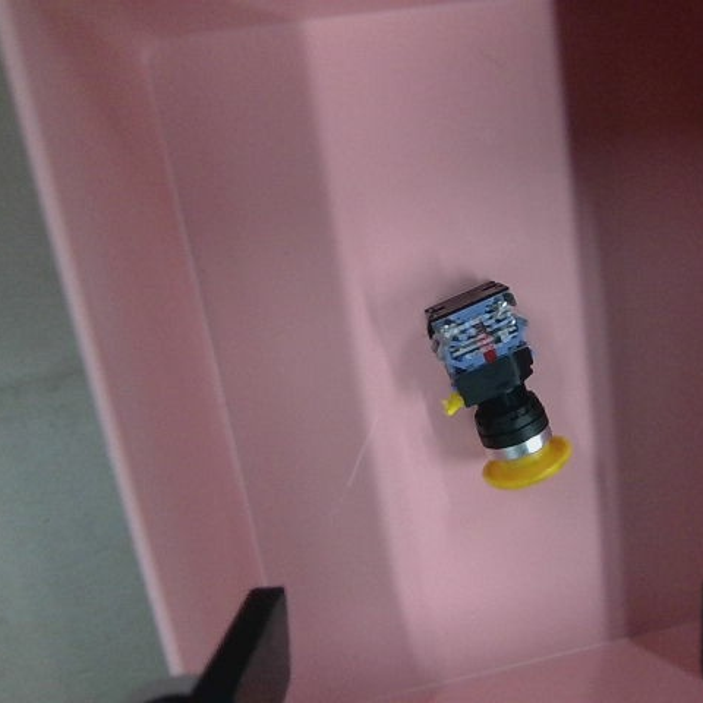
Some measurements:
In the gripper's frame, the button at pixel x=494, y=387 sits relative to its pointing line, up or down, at 3 cm up.
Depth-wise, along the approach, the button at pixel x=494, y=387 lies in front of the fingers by 11 cm.
